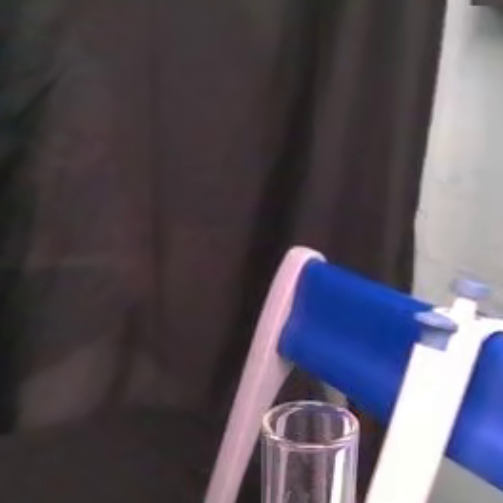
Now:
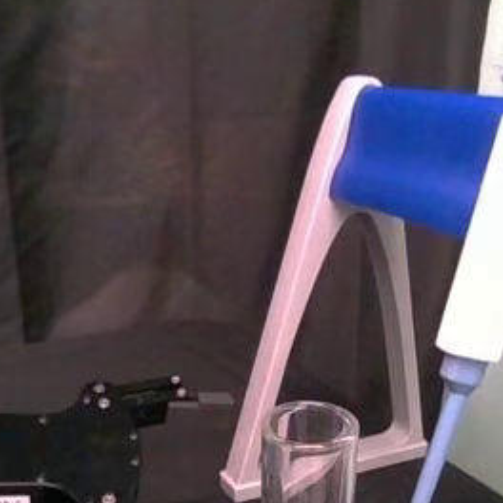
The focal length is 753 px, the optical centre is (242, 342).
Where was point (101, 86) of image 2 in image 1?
[70, 200]
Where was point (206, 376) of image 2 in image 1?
[166, 473]
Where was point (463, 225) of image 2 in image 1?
[388, 413]
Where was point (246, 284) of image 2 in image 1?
[203, 374]
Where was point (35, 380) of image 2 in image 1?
[3, 478]
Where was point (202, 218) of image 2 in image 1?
[163, 315]
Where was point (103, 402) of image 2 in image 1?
out of view
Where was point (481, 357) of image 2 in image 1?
out of view
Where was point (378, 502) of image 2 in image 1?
out of view
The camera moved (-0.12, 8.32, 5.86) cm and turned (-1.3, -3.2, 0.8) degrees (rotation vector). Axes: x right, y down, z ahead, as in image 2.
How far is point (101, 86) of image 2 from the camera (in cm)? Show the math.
In image 1: (70, 200)
Lens distortion: small
Without the rotation = (70, 200) rotated by (1.3, 3.2, -0.8) degrees = (111, 186)
Shift in y = 186 − 86 = 100 px
Pixels from centre = 186 − 342 = -156 px
Depth = (focal length × move down − pixels from centre × move ahead) / shift = (753 × 8.32 − (-156) × 5.86) / 100 = (6264.96 − (-914.16)) / 100 = 7179.12 / 100 = 71.8 cm
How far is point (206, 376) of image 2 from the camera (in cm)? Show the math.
In image 1: (166, 473)
Lens distortion: small
Without the rotation = (166, 473) rotated by (1.3, 3.2, -0.8) degrees = (210, 456)
Shift in y = 456 − 376 = 80 px
Pixels from centre = 456 − 342 = 114 px
Depth = (focal length × move down − pixels from centre × move ahead) / shift = (753 × 8.32 − 114 × 5.86) / 80 = (6264.96 − 668.04) / 80 = 5596.92 / 80 = 70.0 cm
